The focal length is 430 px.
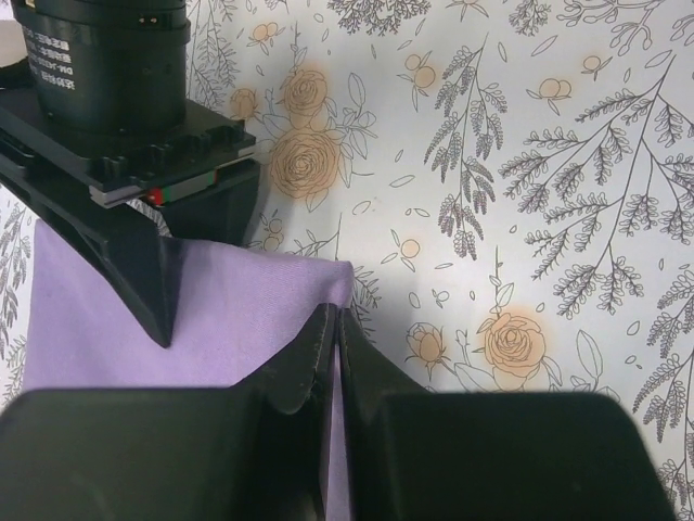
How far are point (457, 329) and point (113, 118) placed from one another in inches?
6.70

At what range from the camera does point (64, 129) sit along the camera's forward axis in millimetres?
159

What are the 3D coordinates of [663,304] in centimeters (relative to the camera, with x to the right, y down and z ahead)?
(13.5, 1.7, 17.5)

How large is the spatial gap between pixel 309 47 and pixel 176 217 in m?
0.122

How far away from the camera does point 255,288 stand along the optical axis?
19.1cm

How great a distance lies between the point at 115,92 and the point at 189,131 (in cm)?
3.1

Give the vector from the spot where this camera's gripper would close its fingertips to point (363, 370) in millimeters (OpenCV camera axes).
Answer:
(7, 4, -61)

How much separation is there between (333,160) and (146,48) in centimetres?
10.4

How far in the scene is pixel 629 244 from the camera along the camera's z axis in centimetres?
18.1

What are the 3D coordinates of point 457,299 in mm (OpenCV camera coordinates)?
(56, 16, 202)

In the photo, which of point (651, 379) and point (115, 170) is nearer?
point (115, 170)

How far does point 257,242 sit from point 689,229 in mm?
202

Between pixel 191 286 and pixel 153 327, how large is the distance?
0.026 meters

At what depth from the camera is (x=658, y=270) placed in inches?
6.97

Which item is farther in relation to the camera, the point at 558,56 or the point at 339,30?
the point at 339,30

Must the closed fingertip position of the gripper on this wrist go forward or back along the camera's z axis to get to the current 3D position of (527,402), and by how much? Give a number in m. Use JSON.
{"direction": "back", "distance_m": 0.116}

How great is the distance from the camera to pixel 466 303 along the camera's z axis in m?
0.200

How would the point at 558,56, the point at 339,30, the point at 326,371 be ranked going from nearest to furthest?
1. the point at 326,371
2. the point at 558,56
3. the point at 339,30

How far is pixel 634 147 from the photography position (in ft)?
0.606

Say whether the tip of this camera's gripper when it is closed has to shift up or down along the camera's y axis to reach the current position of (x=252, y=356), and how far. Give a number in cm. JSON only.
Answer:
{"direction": "down", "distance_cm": 2.4}

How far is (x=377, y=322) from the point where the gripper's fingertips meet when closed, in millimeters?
68

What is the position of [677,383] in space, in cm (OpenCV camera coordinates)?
(13.8, 4.8, 17.1)

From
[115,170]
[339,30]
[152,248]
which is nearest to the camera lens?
[115,170]

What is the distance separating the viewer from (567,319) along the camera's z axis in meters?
0.186

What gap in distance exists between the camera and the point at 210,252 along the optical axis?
20.7cm

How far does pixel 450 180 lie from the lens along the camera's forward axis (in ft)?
0.685

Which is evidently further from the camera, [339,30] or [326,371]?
[339,30]
